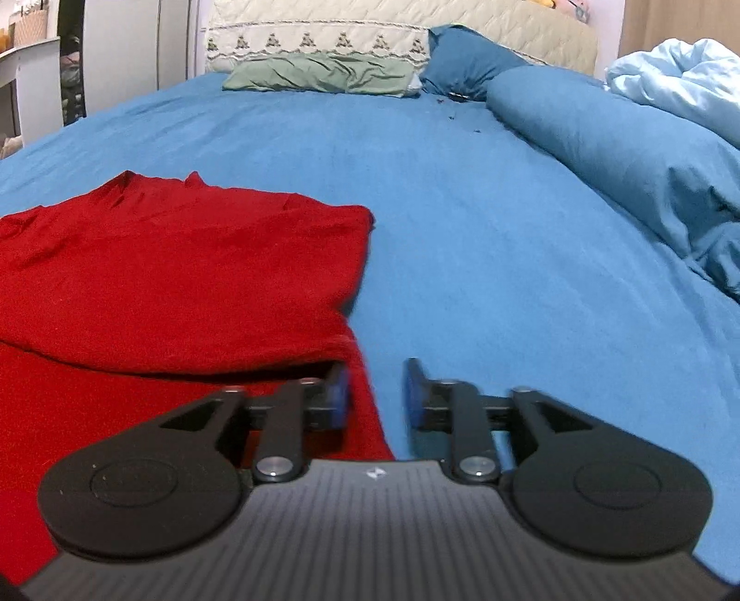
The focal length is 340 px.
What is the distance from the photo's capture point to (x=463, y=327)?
179mm

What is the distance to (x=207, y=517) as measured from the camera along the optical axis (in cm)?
4.1

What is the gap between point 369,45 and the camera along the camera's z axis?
1119 millimetres

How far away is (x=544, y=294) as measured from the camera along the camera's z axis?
21.1 centimetres

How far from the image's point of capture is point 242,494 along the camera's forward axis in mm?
50

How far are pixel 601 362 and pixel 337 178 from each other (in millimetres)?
281

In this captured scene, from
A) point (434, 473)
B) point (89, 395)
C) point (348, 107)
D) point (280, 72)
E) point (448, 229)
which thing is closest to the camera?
point (434, 473)

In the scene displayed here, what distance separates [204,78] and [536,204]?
1377 millimetres

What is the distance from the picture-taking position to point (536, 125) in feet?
1.958

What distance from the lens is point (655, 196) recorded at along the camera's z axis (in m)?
0.301

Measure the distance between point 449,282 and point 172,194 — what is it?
23.1 centimetres

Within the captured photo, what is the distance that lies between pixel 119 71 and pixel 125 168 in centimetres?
111.3

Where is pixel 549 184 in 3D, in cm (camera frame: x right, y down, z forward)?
(22.8, -13.9, 39.6)

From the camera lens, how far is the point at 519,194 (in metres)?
0.351

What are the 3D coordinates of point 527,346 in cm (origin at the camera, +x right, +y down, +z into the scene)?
(8.2, 3.1, 17.2)

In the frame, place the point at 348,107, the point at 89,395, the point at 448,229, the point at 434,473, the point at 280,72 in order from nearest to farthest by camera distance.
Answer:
the point at 434,473, the point at 89,395, the point at 448,229, the point at 348,107, the point at 280,72

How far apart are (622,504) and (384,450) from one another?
0.084 meters

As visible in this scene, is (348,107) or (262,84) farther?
(262,84)

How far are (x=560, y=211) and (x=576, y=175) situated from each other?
0.191 m

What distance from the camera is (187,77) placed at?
133.0 cm

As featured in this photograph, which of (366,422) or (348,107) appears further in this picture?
(348,107)

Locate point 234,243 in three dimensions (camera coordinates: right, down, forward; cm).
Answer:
(-8.1, -2.7, 18.6)

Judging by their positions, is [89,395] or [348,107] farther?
[348,107]
